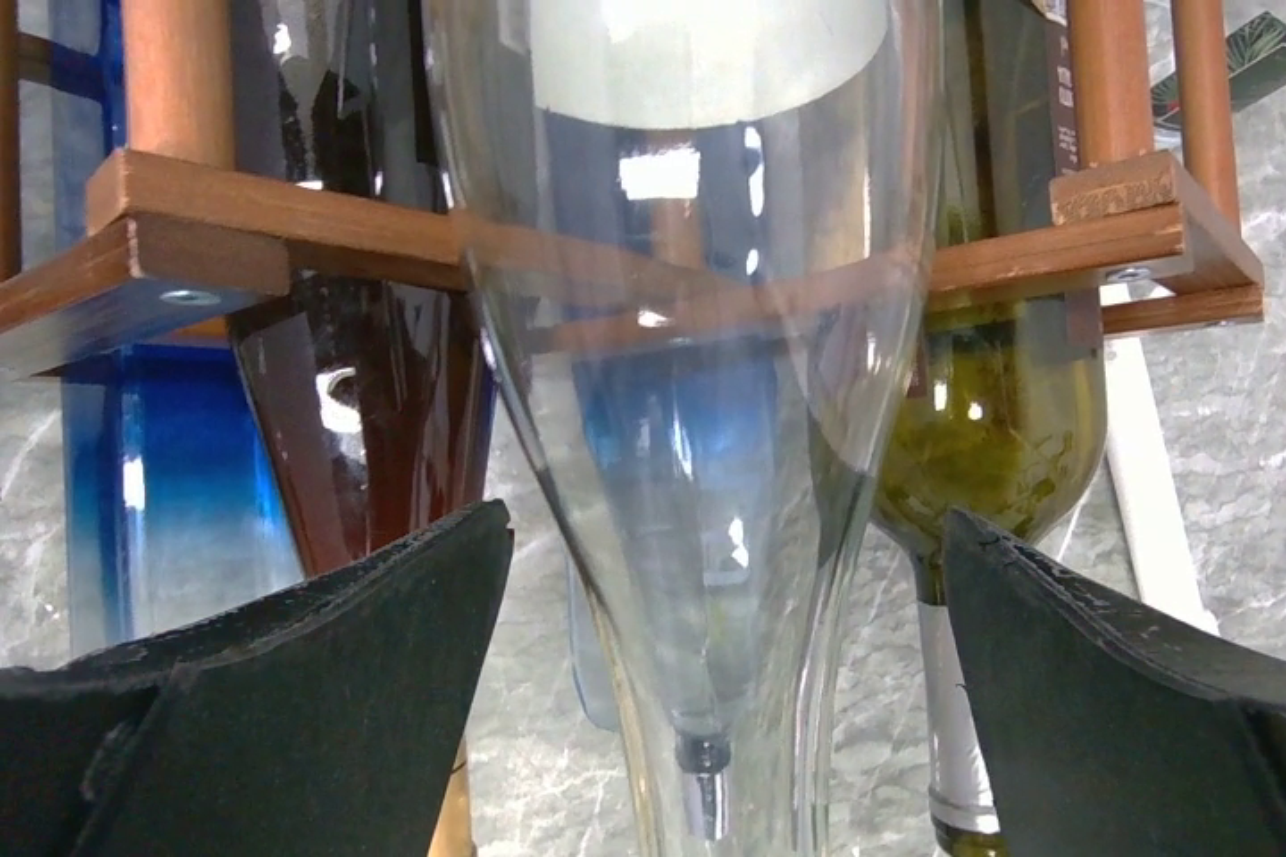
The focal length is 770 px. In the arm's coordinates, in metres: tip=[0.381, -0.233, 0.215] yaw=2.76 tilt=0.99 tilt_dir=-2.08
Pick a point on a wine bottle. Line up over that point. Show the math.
Wine bottle: pixel (995, 445)
Going straight down, the gripper lands at: (657, 509)
Gap right in the image: about 0.073 m
Gap up in the image: about 0.019 m
Image right, in the arm's axes = (cos(yaw), sin(yaw)) = (cos(2.76), sin(2.76)) = (-0.928, 0.372)
Image up, in the arm's axes = (-sin(yaw), cos(yaw)) = (-0.372, -0.928)
Move = gap right * image right + gap up * image up = 0.073 * (-0.928, 0.372) + 0.019 * (-0.372, -0.928) = (-0.075, 0.010) m
New position = tip + move = (0.381, -0.233) + (-0.075, 0.010) = (0.306, -0.223) m
Distance to move = sqrt((-0.075)^2 + 0.010^2) = 0.076 m
Lined up before the move (within 0.02 m)? 0.076 >= 0.02, so no
